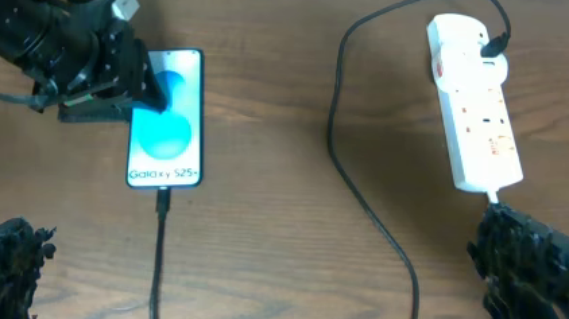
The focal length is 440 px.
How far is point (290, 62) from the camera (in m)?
0.514
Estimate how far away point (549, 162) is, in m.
0.464
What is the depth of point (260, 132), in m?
0.474
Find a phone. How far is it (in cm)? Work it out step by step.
Position in the image: (165, 137)
Endpoints: (131, 118), (201, 118)
Span in pixels = 201 - 131 = 70 px
Physical span ≈ 7.5 cm
Distance from the camera = focal length · physical span / span in pixels = 440 · 7.5 / 70 = 47.1 cm
